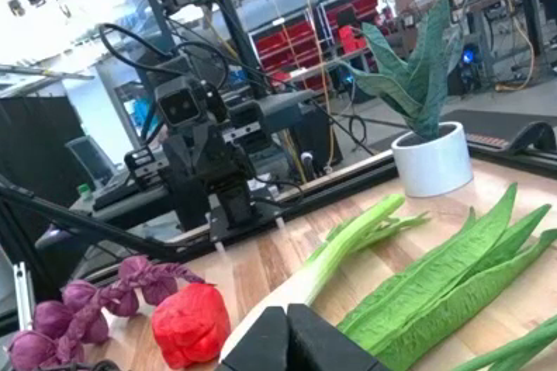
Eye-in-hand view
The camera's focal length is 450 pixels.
(1) How wide is the red pepper located at (x=190, y=319) where the fingers would close on it?
1. 4.0 cm
2. 14.8 cm
3. 7.7 cm
Solution: 3.
(2) What's the depth to the small white pot located at (x=431, y=162)?
1. 61.6 cm
2. 100.9 cm
Solution: 1.
